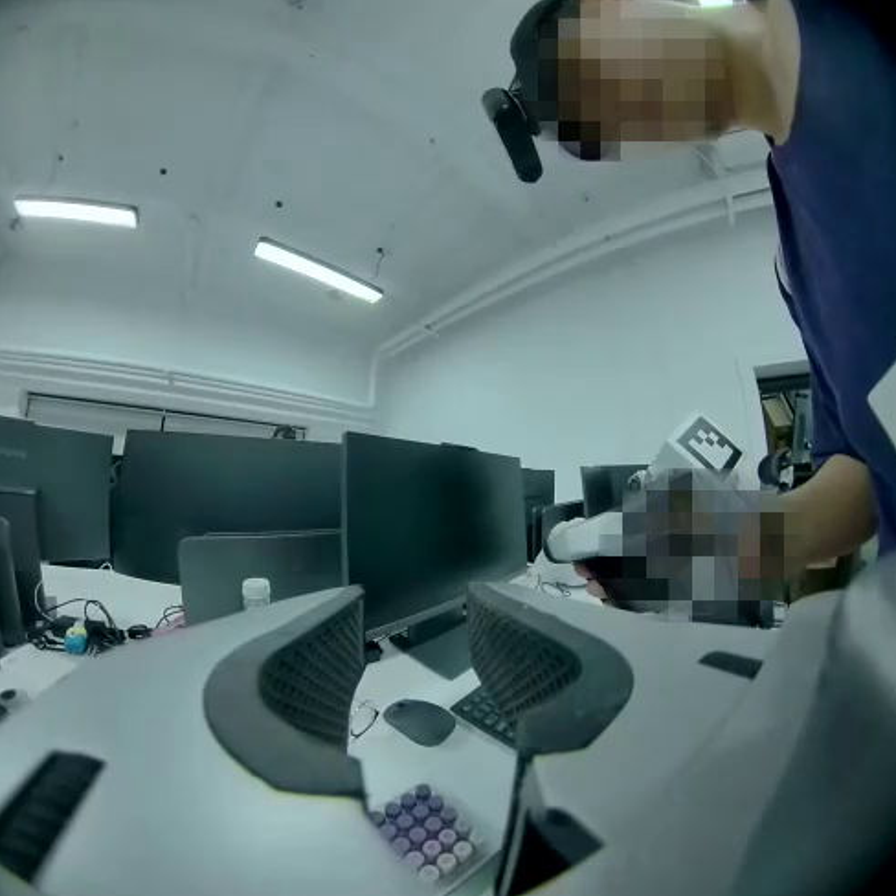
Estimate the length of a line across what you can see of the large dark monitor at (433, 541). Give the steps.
Actual size ≈ 31.8 cm
Edges: (433, 445), (433, 616)
Apparent size = 616 - 445 = 171 px
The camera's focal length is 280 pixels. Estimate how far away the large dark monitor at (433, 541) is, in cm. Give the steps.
Depth = focal length · actual size / apparent size = 280 · 31.8 / 171 = 52.1 cm
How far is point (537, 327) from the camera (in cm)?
230.2
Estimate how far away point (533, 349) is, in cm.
232.4
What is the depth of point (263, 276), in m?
2.64
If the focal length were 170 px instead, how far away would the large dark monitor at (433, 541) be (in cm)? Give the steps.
Depth = focal length · actual size / apparent size = 170 · 31.8 / 171 = 31.6 cm
